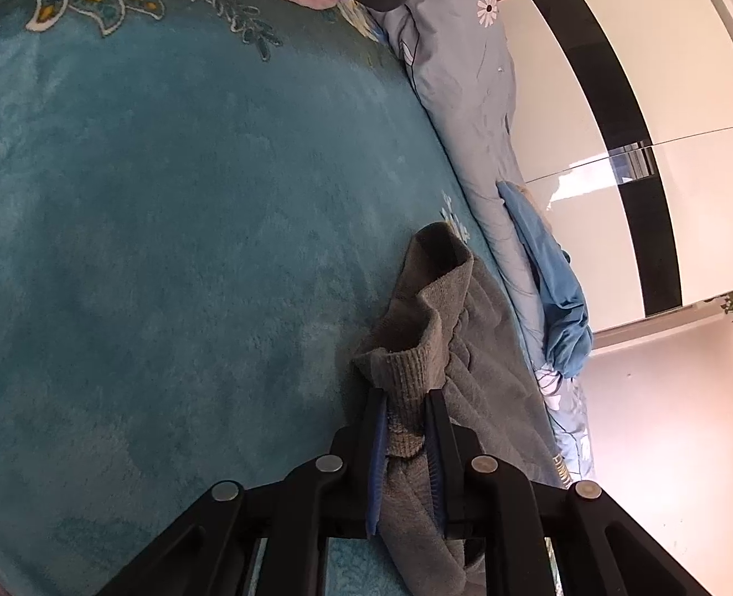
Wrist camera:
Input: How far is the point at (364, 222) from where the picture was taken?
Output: 9.7 inches.
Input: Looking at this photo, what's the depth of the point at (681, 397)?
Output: 75.6 inches.
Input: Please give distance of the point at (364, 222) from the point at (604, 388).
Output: 132.9 inches.
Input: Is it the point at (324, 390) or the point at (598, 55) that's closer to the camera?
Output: The point at (324, 390).
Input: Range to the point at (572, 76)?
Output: 49.3 inches.
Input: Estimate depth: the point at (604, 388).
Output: 102.1 inches.
